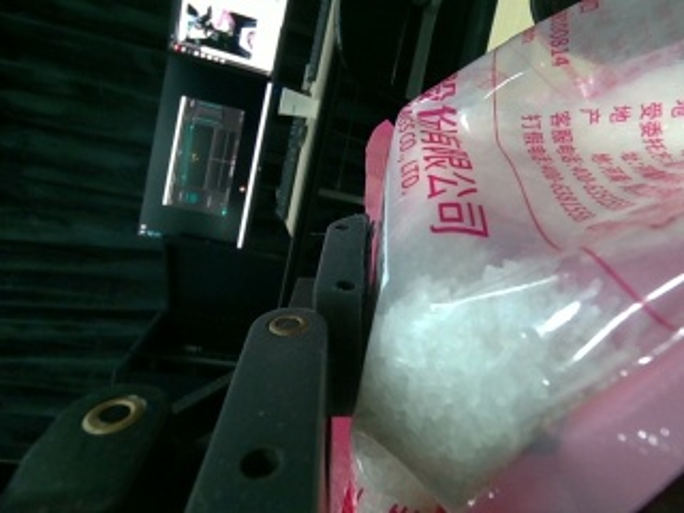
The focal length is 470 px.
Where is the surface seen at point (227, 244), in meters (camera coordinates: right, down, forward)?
(-0.440, -0.046, 1.858)

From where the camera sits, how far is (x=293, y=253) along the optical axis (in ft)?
4.32

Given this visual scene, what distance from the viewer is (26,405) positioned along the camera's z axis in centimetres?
240.3

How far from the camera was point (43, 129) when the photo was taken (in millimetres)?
2150

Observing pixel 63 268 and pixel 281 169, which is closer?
pixel 281 169

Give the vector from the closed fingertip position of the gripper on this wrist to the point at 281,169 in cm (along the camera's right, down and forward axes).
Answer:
(-25.1, -33.6, 171.3)

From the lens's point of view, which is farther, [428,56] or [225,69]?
[225,69]

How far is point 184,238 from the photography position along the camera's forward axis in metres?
1.83

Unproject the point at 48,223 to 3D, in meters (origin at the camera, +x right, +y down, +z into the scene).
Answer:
(-1.341, -0.152, 2.249)

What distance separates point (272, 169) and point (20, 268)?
1.36 meters

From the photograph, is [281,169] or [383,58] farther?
[281,169]

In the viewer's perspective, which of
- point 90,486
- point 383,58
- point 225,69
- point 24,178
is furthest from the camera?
point 24,178

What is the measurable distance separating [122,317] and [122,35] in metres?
1.28

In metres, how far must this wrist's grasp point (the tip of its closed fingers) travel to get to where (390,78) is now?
1.22

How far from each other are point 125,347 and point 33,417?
1.867ft

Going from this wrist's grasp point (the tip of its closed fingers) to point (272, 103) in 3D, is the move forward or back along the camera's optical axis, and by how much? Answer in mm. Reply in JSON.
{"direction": "forward", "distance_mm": 1637}

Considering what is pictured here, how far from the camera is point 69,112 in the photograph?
213.8 cm

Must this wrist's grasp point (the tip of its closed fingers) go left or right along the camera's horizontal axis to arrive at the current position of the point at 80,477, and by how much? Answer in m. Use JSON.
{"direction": "left", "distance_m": 0.049}

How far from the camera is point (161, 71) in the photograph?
6.953ft

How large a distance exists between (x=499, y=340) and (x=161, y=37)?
2371 millimetres

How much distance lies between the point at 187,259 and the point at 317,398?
6.516 ft

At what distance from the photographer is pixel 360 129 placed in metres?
1.93

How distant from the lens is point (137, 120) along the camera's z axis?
7.067 ft

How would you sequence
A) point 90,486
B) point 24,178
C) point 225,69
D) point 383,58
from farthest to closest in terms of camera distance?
point 24,178
point 225,69
point 383,58
point 90,486

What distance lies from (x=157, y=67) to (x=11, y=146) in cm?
72.3

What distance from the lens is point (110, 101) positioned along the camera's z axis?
2.13m

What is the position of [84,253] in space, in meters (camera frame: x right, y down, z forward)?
(-1.201, -0.015, 2.286)
